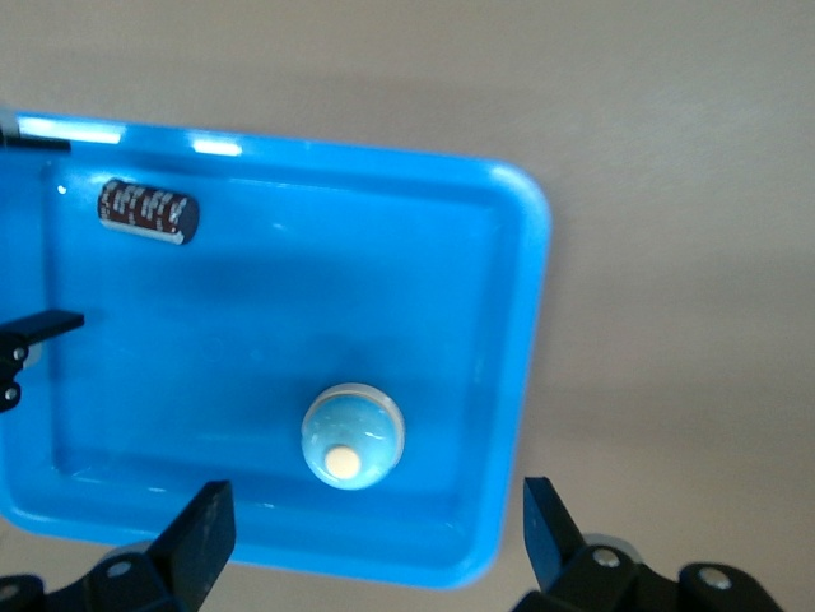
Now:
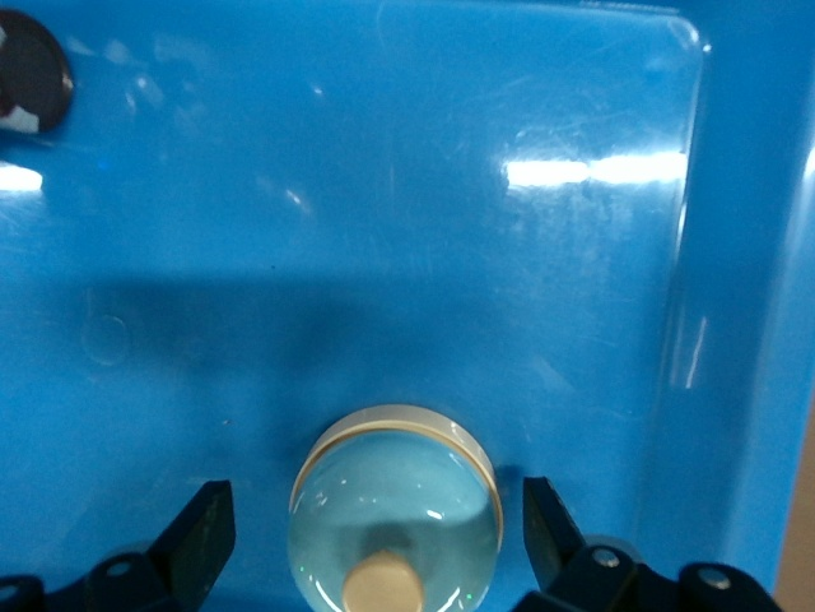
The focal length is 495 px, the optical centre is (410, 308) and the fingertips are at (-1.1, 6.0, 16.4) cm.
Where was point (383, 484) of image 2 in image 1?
[345, 418]
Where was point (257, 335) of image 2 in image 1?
[288, 349]
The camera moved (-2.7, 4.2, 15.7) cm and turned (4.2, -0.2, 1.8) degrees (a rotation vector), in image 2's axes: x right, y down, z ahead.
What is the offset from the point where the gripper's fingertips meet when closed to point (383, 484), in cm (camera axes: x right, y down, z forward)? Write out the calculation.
Match in image 1: (345, 418)
Lens distortion: small
With the camera's turn undone = (345, 418) rotated by (-4.2, 0.2, -1.8) degrees = (350, 459)
Shift in x = 350 − 383 = -33 px
Pixels from centre = 350 − 410 = -60 px
Depth = (focal length × move right − pixels from centre × move ahead) / shift = (495 × (-2.7) − (-60) × 15.7) / (-33) = (-1336.5 − (-942)) / (-33) = -394.5 / (-33) = 12.0 cm
Right of the camera = (x − centre x) × depth / focal length = (383 − 410) × 12.0 / 495 = -0.7 cm
Down from the camera = (y − centre y) × depth / focal length = (484 − 308) × 12.0 / 495 = 4.3 cm
Offset = (right, down, depth) − fingertips = (-0.7, 4.3, 12.0) − (-1.1, 6.0, 16.4) = (0.4, -1.7, -4.4) cm
Would the fingertips close on that exact spot? no
